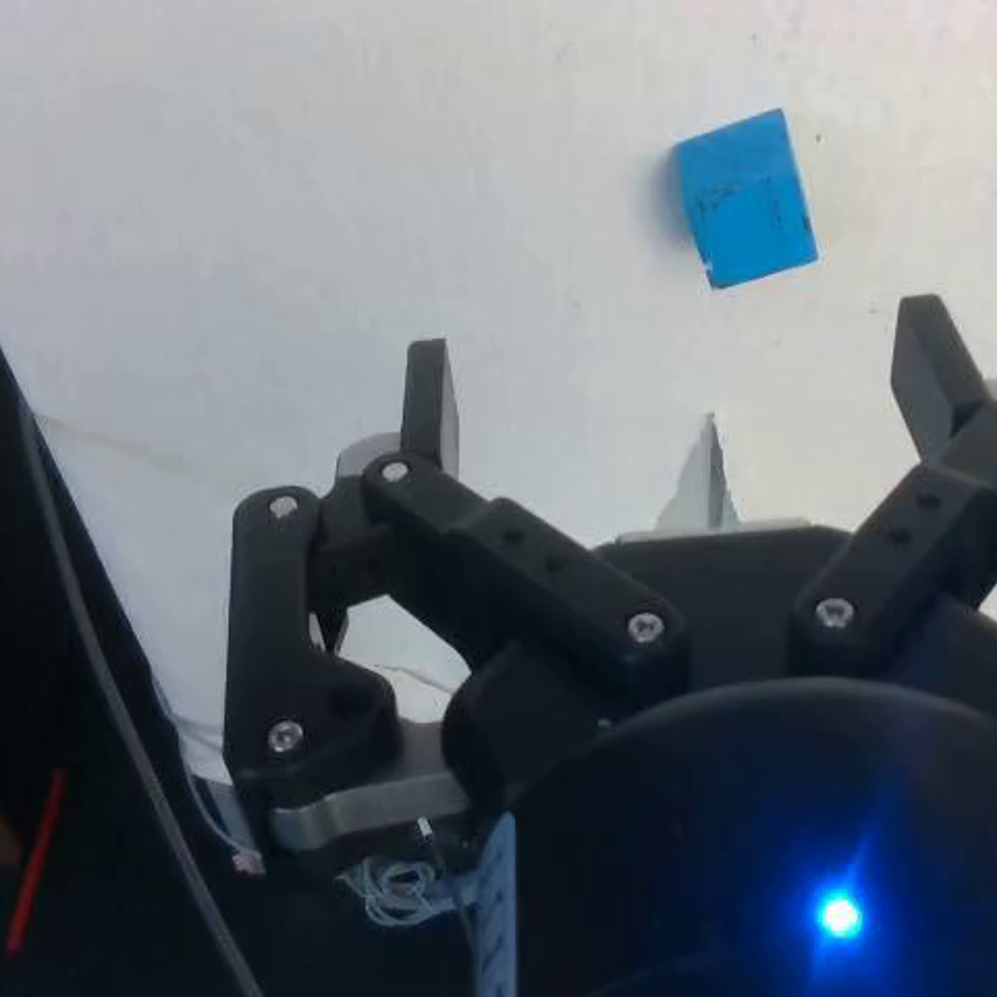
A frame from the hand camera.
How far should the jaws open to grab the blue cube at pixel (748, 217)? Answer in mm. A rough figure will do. 48 millimetres
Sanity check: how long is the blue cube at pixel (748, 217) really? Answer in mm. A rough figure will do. 67 millimetres
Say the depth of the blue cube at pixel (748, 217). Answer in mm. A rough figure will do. 548 millimetres
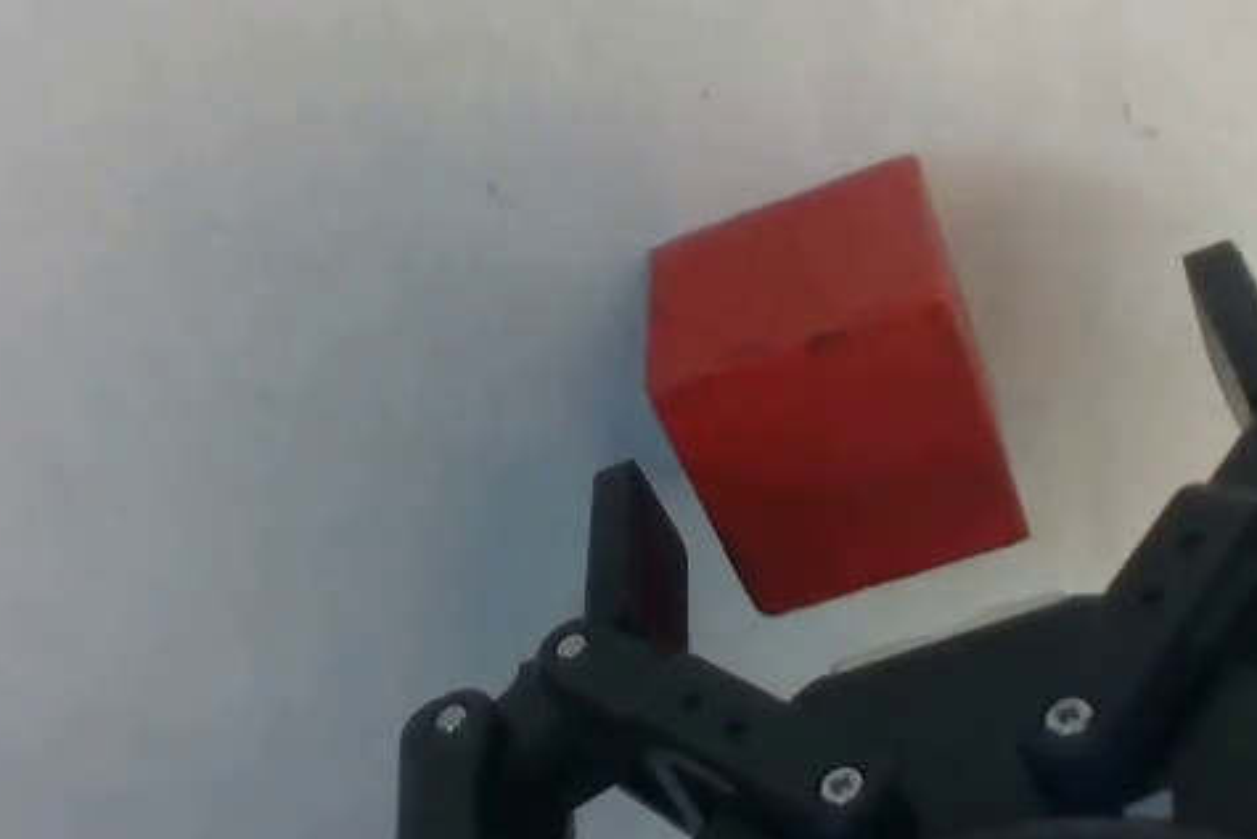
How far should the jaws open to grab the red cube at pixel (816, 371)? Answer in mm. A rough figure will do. 48 millimetres
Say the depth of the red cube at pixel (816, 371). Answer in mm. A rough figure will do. 243 millimetres
